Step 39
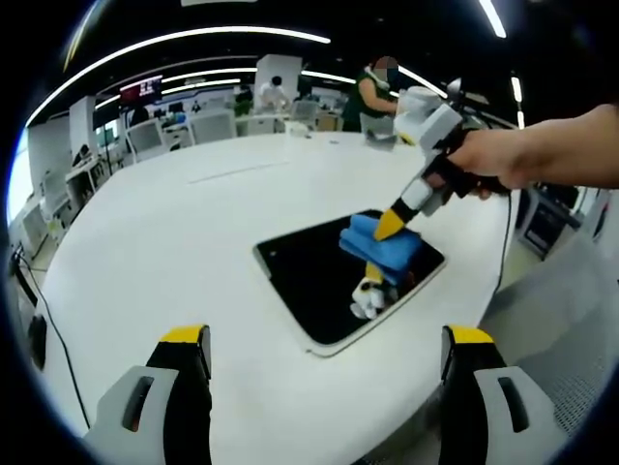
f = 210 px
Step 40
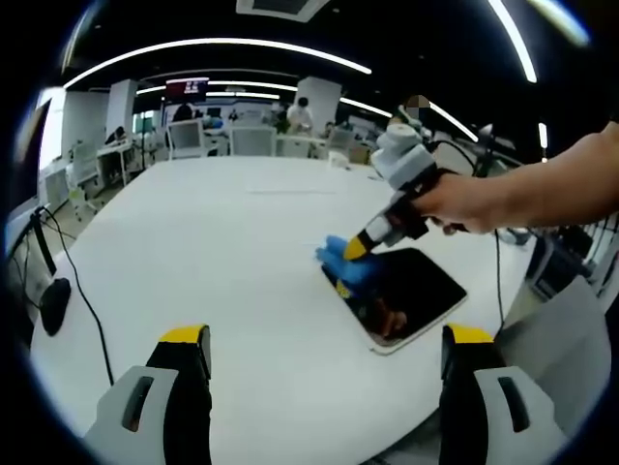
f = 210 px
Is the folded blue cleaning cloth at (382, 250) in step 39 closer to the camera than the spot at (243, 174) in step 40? yes
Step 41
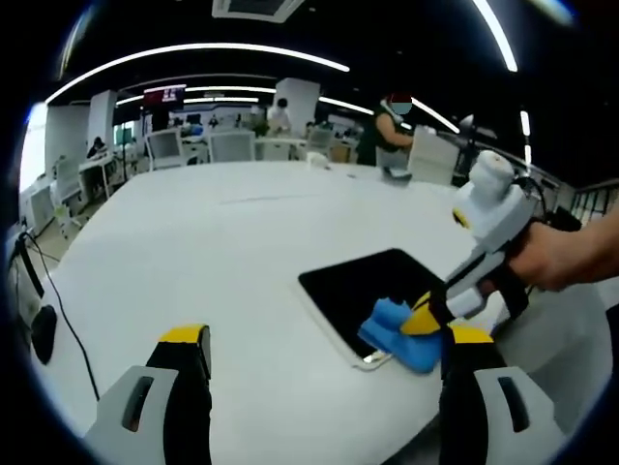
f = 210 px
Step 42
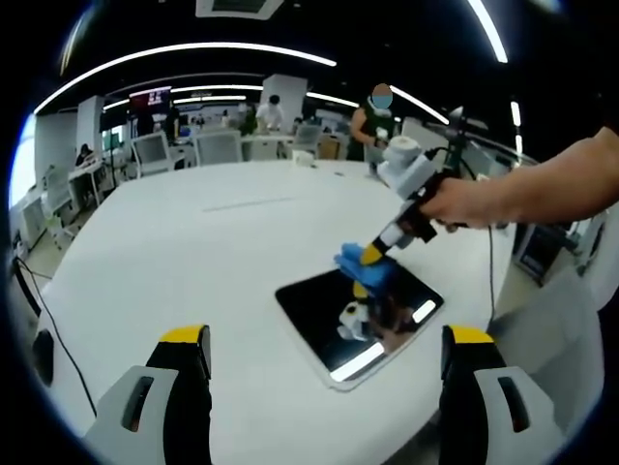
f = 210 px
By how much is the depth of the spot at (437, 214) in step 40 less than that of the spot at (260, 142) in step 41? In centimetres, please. 249.8 centimetres
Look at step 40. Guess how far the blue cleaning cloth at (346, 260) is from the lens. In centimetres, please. 29.5 centimetres
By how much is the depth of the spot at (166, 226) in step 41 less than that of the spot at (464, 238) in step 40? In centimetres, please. 18.1 centimetres
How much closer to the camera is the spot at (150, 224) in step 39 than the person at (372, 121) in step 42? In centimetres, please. 104.7 centimetres
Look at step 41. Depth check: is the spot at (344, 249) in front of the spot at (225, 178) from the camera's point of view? yes
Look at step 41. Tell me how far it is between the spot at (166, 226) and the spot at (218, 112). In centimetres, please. 563.2 centimetres
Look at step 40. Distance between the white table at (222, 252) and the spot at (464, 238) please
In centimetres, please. 64.2 centimetres
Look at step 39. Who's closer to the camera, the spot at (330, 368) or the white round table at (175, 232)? the spot at (330, 368)
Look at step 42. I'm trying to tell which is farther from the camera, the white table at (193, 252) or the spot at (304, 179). the spot at (304, 179)
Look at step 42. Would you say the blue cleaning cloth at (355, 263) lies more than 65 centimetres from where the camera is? no
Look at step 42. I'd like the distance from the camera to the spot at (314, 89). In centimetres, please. 465.0 centimetres
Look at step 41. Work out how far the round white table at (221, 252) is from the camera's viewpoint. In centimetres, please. 30.8 centimetres
